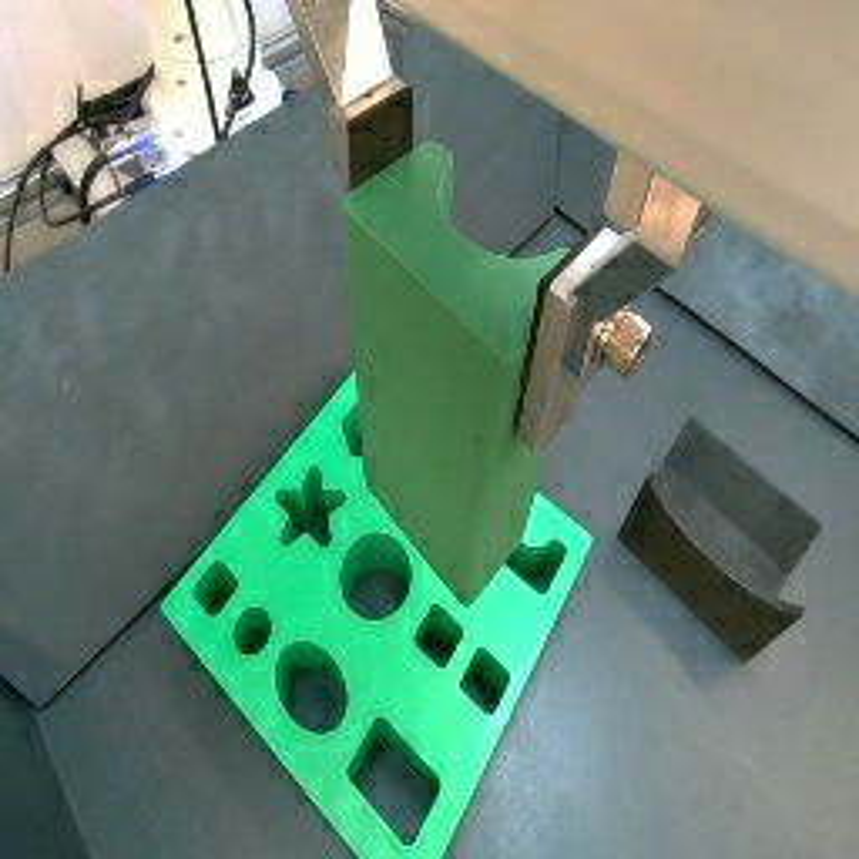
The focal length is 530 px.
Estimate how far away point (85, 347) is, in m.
0.392
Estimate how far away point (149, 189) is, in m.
0.413
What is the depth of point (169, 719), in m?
0.393
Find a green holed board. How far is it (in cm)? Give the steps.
Pixel: (387, 696)
Endpoints: (242, 505), (504, 720)
Size in the image = √((504 − 242)² + (720 − 505)²) = 339 px
True size ≈ 23.1 cm
Distance from the camera = focal length × true size / size in the image = 530 × 23.1 / 339 = 36.1 cm
